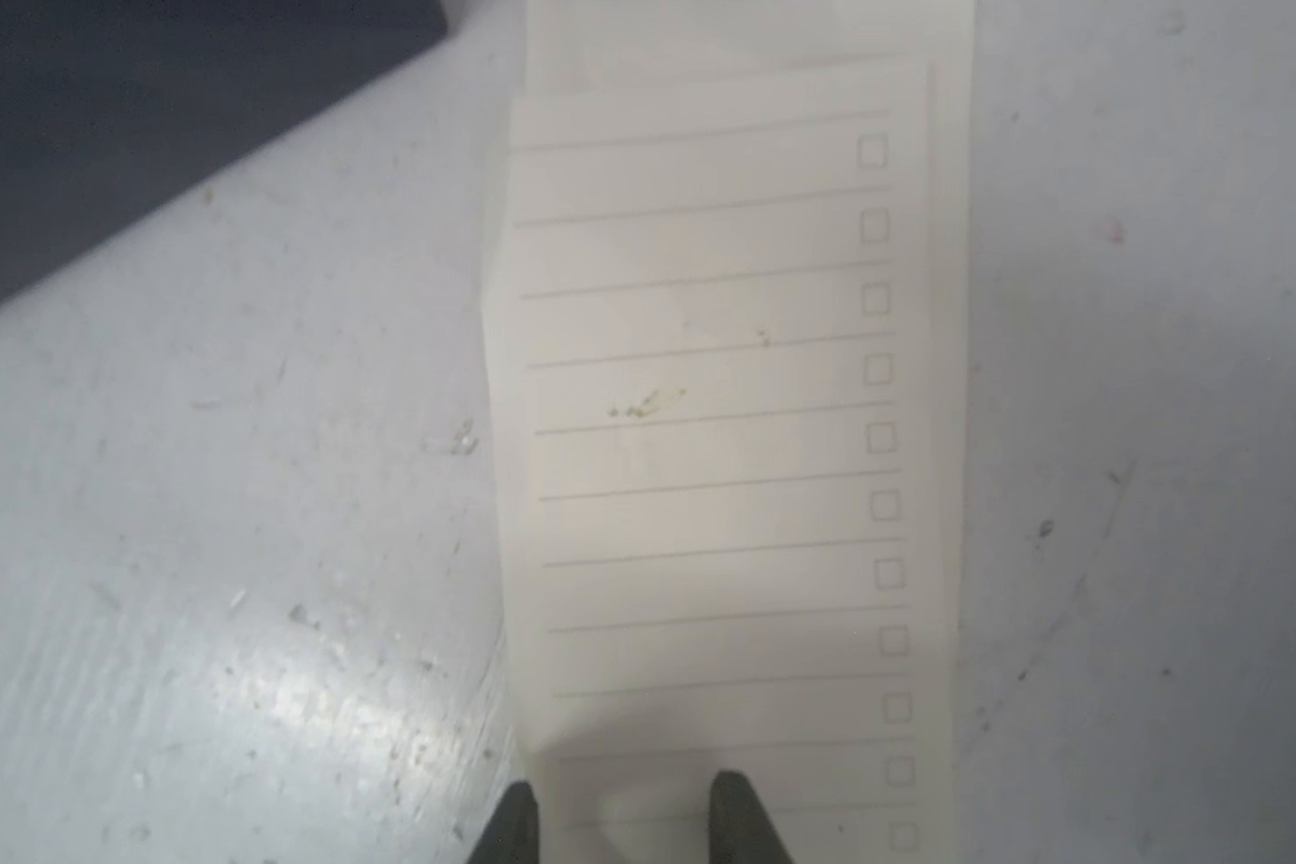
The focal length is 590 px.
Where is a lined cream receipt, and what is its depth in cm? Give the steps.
Pixel: (709, 299)
Endpoints: (501, 531), (939, 512)
Apparent span = √((939 − 501)² + (531 − 512)²) = 438 px
True span ≈ 7.0 cm
Distance = focal length × true span ÷ apparent span = 590 × 7.0 ÷ 438 = 9.4 cm
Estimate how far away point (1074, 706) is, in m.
0.095
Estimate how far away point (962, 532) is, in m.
0.096
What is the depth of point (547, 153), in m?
0.097
